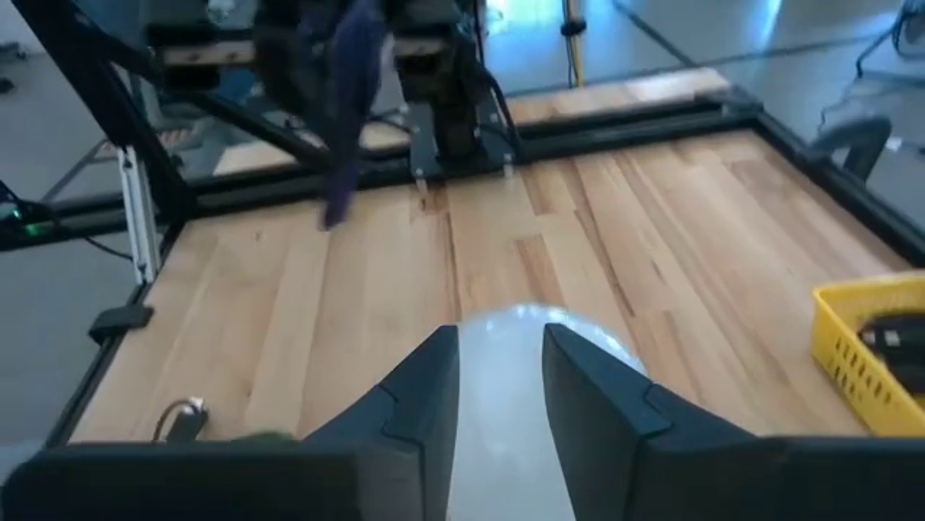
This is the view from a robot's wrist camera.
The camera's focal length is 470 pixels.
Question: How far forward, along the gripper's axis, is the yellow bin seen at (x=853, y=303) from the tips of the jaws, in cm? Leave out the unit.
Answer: 20.1

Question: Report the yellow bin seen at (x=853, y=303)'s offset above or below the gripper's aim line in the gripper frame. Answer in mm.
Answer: down by 85

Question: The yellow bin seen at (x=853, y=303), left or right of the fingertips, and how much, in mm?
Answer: right by 267

